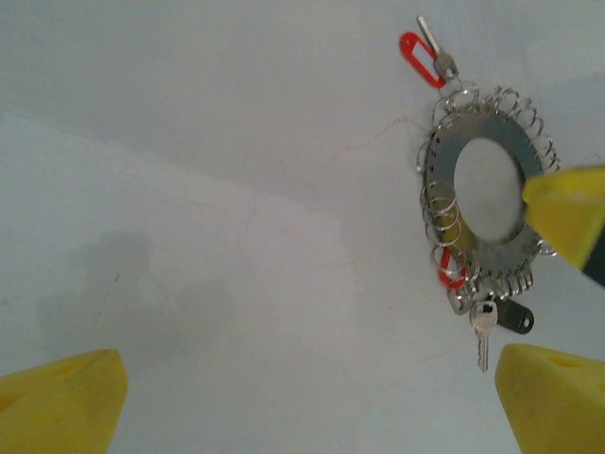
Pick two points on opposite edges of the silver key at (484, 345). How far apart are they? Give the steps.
Actual span ≈ 5.4 cm
Endpoints: (484, 301), (484, 372)
Apparent span = 372 - 301 = 71 px
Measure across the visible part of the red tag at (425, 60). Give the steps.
Actual span ≈ 4.8 cm
Endpoints: (402, 36), (445, 82)
Apparent span = sqrt((445 - 402)^2 + (82 - 36)^2) = 63 px
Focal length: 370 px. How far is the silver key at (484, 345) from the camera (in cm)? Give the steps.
Distance = focal length * actual span / apparent span = 370 * 5.4 / 71 = 28.1 cm
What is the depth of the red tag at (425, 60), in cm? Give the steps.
Distance = focal length * actual span / apparent span = 370 * 4.8 / 63 = 28.2 cm
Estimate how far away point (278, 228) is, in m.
0.213
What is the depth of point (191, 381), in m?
0.186
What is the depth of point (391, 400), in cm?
24.0
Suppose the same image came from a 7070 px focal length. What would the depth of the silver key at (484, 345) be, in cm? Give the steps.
Distance = focal length * actual span / apparent span = 7070 * 5.4 / 71 = 537.7 cm
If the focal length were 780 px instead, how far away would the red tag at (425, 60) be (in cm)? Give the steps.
Distance = focal length * actual span / apparent span = 780 * 4.8 / 63 = 59.4 cm
